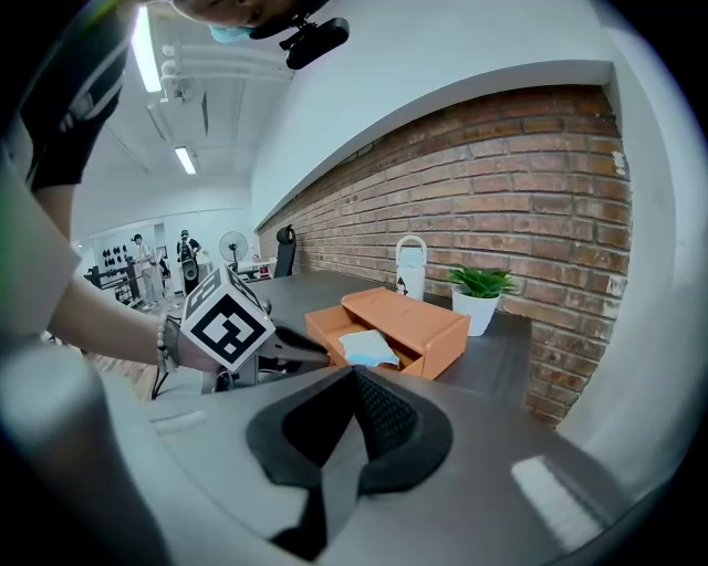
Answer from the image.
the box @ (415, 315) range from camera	31.3 centimetres
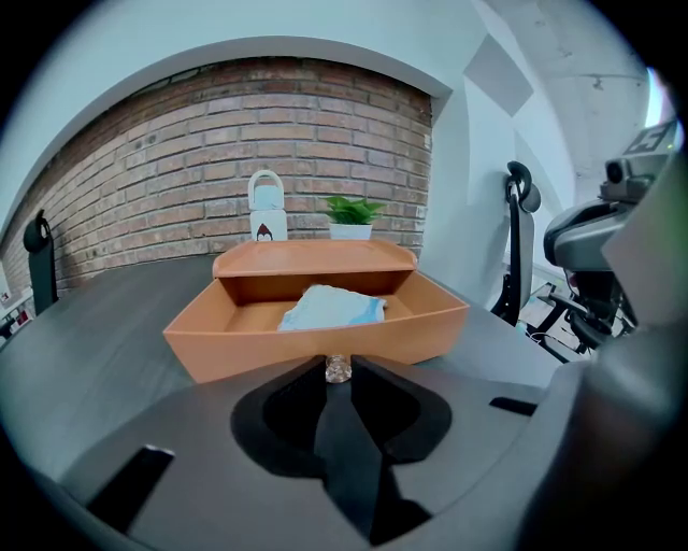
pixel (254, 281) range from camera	19.5 centimetres
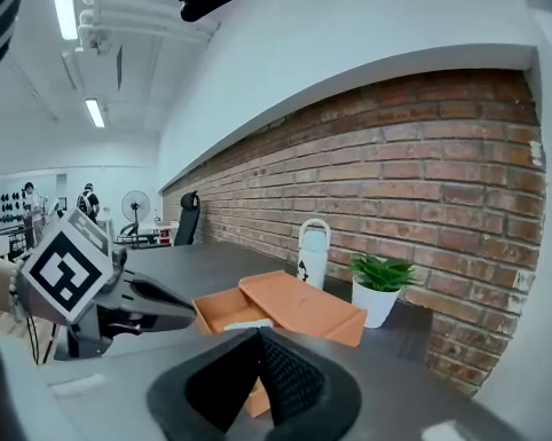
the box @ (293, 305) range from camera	31.1 centimetres
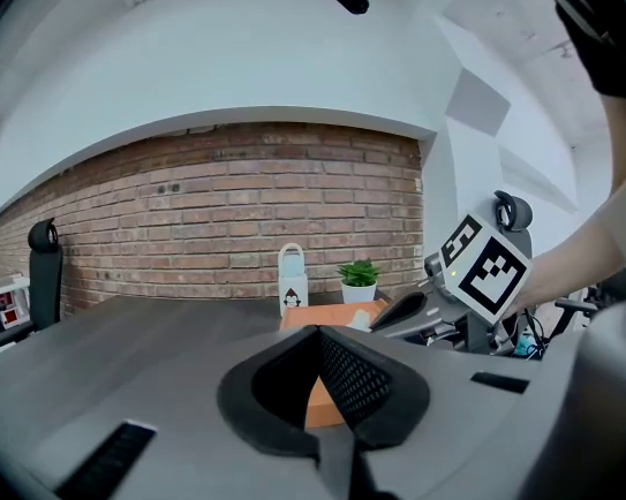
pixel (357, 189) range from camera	67.8 centimetres
